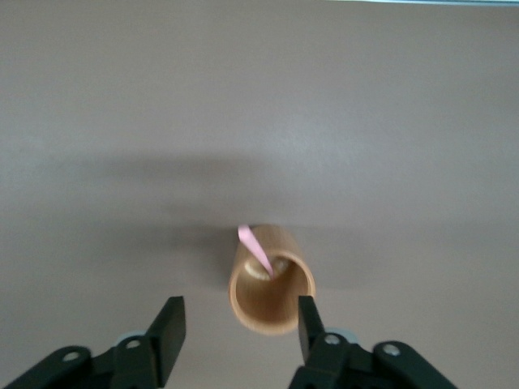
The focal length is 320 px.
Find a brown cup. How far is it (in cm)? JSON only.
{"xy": [263, 303], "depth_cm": 34.7}
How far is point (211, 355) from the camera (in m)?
0.428
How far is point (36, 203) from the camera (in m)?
0.400
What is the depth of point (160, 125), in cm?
39.1
